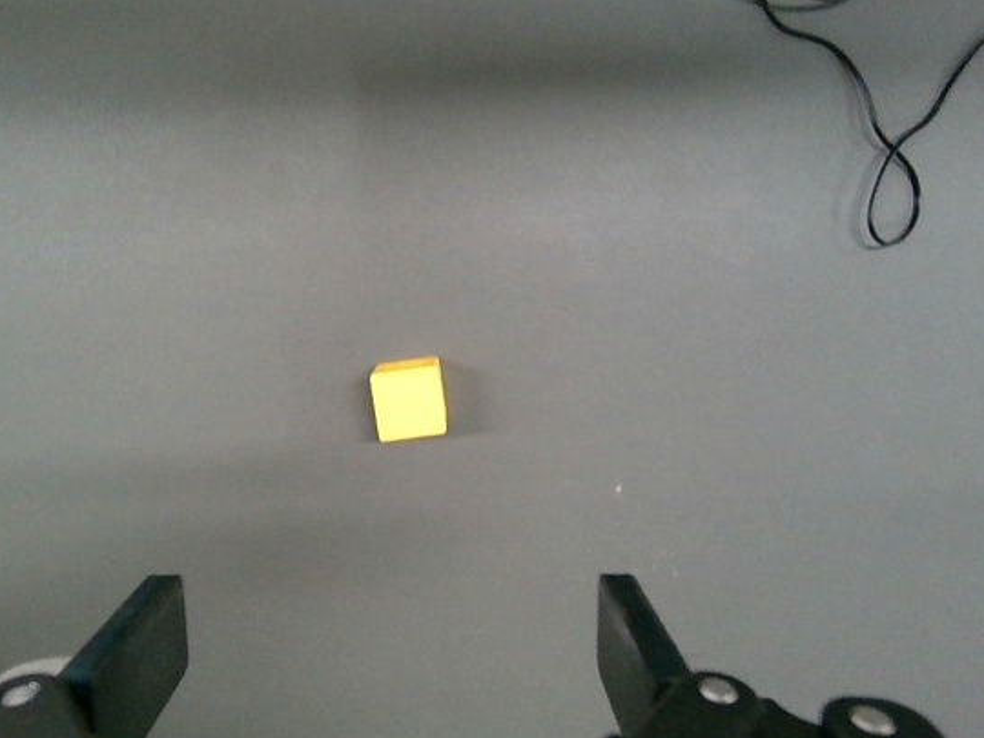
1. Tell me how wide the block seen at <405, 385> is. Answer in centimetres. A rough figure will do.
5
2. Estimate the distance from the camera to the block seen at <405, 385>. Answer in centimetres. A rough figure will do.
51
